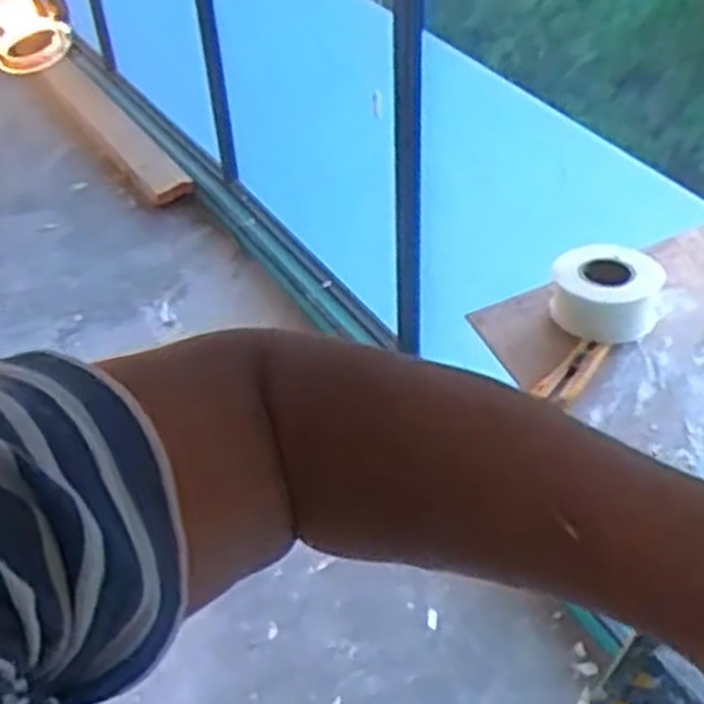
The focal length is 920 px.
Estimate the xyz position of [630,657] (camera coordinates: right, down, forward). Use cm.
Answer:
(31.6, 34.5, 105.6)

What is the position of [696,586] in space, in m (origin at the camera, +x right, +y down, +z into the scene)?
(0.110, 0.075, 0.297)

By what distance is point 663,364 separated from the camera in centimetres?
92.7

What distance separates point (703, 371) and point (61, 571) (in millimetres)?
787

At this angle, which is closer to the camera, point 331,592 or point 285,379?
point 285,379

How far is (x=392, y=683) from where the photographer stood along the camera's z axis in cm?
245.1

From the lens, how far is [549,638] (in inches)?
97.62

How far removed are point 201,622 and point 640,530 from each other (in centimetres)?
244.6

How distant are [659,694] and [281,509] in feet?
2.63

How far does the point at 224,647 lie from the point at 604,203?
1.55m

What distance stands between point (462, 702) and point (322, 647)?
1.336 ft

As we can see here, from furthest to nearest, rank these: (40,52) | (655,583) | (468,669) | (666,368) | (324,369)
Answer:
(468,669)
(40,52)
(666,368)
(324,369)
(655,583)

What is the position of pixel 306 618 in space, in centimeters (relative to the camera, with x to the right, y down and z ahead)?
(-13.0, 75.9, 263.0)

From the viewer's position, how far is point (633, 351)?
94.3cm

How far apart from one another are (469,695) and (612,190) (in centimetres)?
133.2

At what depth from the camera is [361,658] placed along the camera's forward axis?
2.52 m

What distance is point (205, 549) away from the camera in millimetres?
390

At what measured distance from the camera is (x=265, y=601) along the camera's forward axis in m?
2.69

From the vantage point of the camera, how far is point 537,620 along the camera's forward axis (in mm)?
2516

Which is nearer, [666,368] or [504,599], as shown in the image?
[666,368]

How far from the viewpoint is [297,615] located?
2636 millimetres

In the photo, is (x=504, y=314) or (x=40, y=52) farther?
(x=40, y=52)

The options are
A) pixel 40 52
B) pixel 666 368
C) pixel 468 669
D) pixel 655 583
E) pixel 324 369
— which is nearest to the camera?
pixel 655 583
